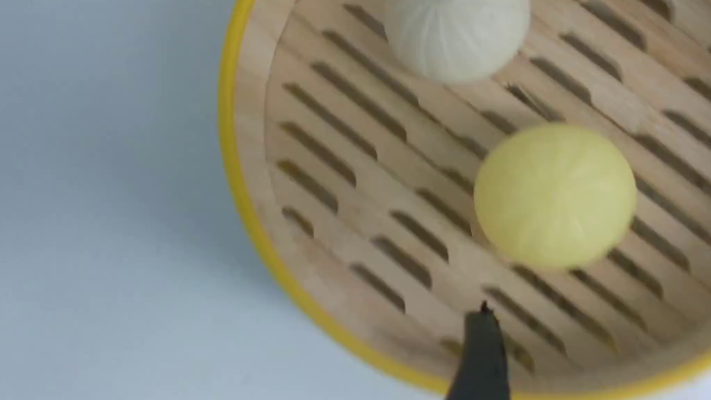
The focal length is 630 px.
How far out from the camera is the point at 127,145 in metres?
0.314

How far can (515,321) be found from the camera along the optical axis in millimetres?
240

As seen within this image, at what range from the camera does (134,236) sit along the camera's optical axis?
1.022 ft

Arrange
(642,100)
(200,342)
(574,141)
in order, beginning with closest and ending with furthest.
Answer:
1. (574,141)
2. (642,100)
3. (200,342)

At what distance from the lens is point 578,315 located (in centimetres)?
23.5

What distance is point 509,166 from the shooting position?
0.213m

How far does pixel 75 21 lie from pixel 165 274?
13.3 cm

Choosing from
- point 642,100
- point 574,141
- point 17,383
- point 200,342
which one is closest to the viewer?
point 574,141

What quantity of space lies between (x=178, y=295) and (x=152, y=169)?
2.42 inches

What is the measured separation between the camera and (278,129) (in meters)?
0.261

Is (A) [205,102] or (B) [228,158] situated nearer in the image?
(B) [228,158]

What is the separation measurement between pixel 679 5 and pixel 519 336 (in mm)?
137

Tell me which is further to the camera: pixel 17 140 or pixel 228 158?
pixel 17 140

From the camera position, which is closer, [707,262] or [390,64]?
[707,262]

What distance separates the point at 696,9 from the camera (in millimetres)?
225

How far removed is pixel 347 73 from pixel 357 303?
93 mm

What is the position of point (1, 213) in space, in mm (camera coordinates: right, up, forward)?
(-176, -7, 330)

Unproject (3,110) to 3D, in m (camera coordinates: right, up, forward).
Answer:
(-0.176, 0.045, 0.331)

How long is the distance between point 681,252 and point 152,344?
0.237 meters

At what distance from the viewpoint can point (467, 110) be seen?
0.246 meters

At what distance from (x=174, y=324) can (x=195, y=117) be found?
0.324 ft

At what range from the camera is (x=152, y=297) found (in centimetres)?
30.8

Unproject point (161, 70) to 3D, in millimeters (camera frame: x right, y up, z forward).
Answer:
(-92, 62, 310)
